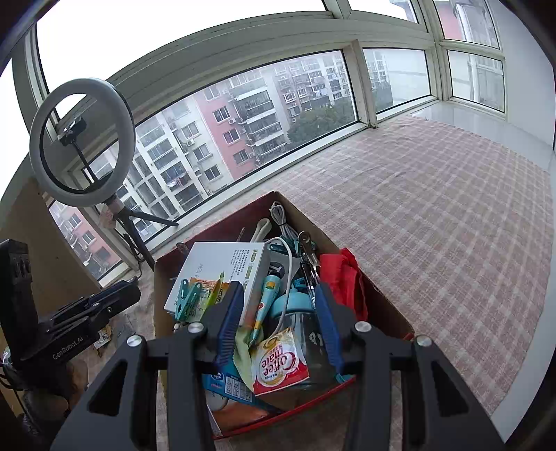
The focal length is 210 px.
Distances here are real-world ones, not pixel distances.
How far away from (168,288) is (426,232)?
17.48 inches

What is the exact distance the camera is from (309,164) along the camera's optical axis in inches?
22.88

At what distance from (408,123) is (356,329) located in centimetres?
83.0

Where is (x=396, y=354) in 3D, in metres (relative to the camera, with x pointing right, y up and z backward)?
(0.045, -0.047, -0.062)

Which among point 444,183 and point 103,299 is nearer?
point 103,299

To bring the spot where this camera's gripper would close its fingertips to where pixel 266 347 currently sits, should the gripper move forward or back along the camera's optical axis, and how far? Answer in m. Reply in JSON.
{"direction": "forward", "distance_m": 0.055}

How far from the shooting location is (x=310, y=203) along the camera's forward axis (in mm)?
449

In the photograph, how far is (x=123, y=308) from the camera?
148mm

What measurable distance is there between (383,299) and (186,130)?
1.756 feet

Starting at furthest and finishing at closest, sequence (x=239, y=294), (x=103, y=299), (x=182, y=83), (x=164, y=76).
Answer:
(x=182, y=83) > (x=164, y=76) > (x=103, y=299) > (x=239, y=294)

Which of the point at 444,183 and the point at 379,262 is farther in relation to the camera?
the point at 444,183

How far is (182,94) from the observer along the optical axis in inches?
15.01

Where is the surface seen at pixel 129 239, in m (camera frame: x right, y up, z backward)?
(-0.334, -0.017, -0.393)

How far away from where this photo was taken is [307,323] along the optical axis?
20.6 centimetres

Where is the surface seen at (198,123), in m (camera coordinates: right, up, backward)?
(-0.201, 0.271, -0.461)

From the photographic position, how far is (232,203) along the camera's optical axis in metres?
0.556

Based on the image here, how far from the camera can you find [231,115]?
488 mm

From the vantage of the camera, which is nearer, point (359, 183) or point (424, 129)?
point (359, 183)

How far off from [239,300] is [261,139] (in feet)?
1.790

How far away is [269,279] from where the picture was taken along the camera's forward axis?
0.862 ft

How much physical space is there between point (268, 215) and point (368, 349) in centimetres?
31.7

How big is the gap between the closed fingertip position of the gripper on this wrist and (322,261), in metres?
0.085

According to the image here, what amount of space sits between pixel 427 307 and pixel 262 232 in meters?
0.277

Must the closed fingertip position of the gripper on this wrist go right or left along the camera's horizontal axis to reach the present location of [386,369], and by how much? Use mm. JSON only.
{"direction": "right", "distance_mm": 34}

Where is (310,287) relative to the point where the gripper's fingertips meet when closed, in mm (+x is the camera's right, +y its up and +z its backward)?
(38, -33, -130)

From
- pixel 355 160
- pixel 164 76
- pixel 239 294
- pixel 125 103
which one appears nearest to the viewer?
pixel 239 294

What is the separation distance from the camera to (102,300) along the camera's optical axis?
5.34 inches
